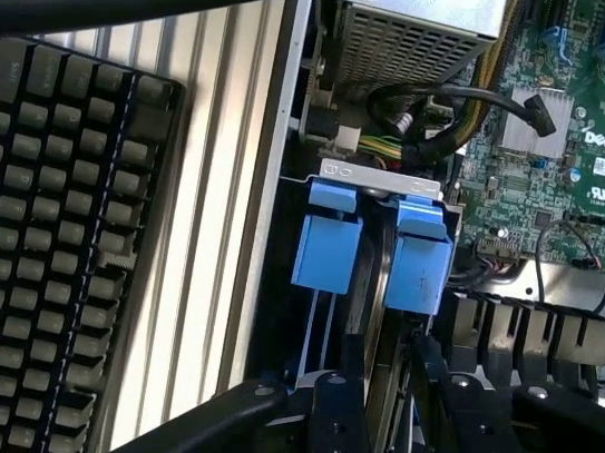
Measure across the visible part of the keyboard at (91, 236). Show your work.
Physical size ≈ 23.9 cm
Endpoints: (91, 57), (91, 422)
Apparent size = 422 − 57 = 365 px
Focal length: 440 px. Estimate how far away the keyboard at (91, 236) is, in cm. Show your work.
Depth = focal length × physical size / apparent size = 440 × 23.9 / 365 = 28.8 cm
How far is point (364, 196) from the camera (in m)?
0.168
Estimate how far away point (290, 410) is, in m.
0.105
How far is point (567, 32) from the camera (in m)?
0.300
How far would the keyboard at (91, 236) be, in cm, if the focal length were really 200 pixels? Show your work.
Depth = focal length × physical size / apparent size = 200 × 23.9 / 365 = 13.1 cm
